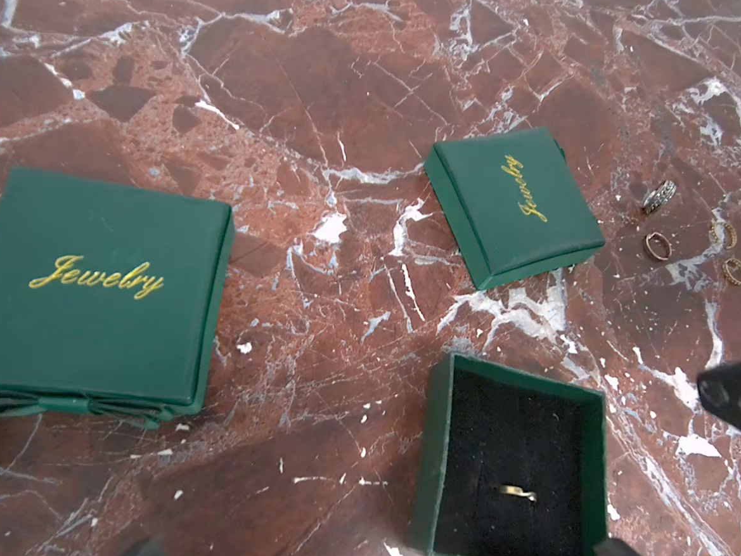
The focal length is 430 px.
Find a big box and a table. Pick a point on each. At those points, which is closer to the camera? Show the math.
Big box: pixel (82, 286), depth ≈ 16.3 cm
Table: pixel (305, 75), depth ≈ 27.1 cm
Depths: 16.3 < 27.1
Answer: big box
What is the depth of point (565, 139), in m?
0.312
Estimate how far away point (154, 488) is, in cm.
17.7
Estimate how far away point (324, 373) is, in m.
0.211
